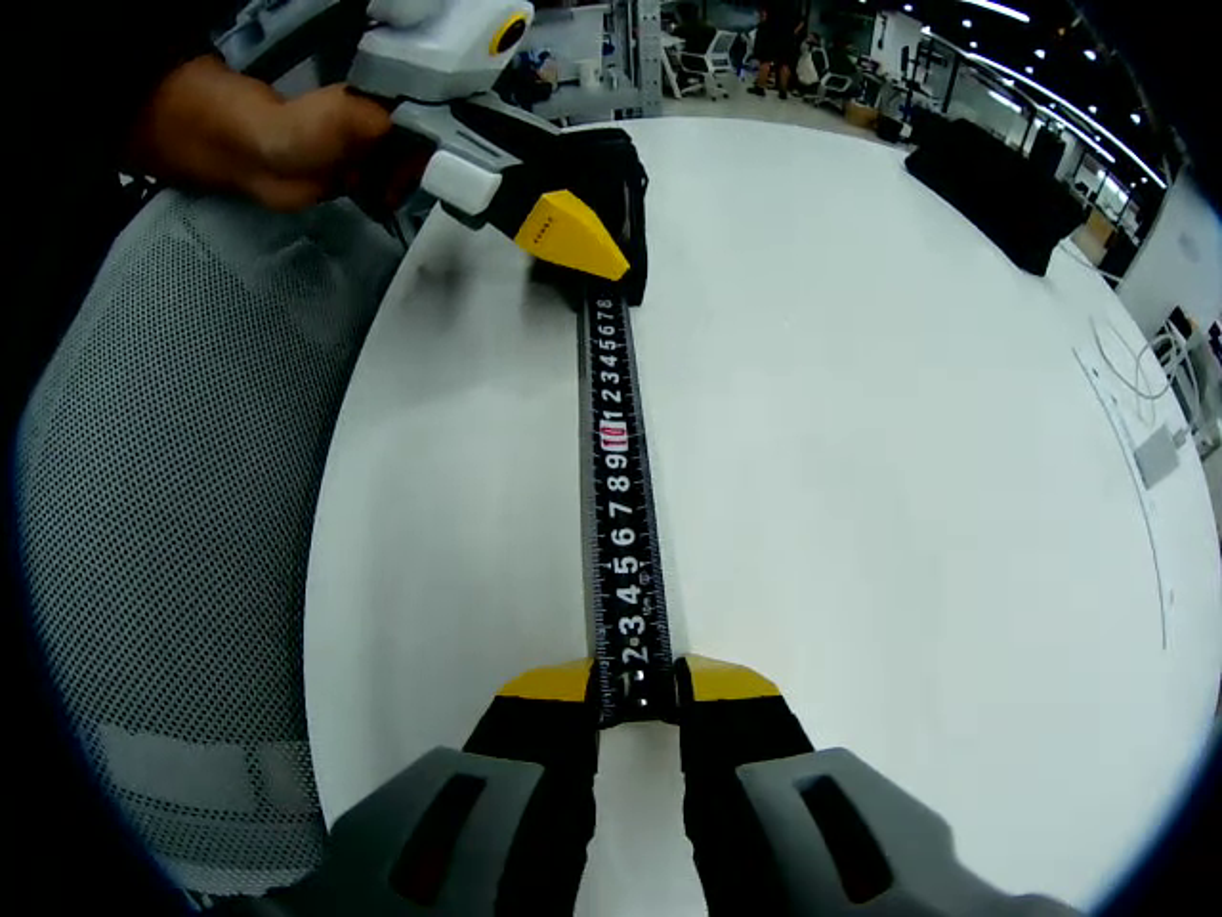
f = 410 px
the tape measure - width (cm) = 2.3
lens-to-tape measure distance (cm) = 12.2
